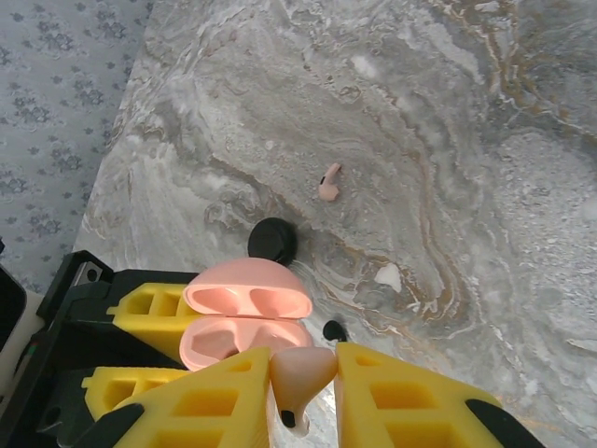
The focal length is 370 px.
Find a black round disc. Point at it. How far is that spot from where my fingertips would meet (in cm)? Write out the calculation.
Where the fingertips would meet: at (303, 362), depth ~ 9.3 cm
Black round disc: at (272, 238), depth ~ 31.3 cm
Ahead = object depth - fingertip depth = 31.3 - 9.3 = 22.0 cm
Right of the fingertips ~ -2.4 cm
Down from the fingertips ~ -2.3 cm
Distance = sqrt(ahead**2 + right**2 + down**2) = sqrt(22.0**2 + (-2.4)**2 + (-2.3)**2) = 22.2 cm
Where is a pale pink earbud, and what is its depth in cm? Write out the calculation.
Location: (328, 190)
Edge pixels: (327, 201), (330, 166)
Span in pixels = sqrt((330 - 327)**2 + (201 - 166)**2) = 35 px
Actual span ~ 2.9 cm
Distance from the camera = focal length * actual span / span in pixels = 370 * 2.9 / 35 = 30.7 cm
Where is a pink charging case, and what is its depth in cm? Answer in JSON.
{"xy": [252, 301], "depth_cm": 13.0}
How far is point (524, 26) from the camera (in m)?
0.24
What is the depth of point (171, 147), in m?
0.47
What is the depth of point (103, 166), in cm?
58.3
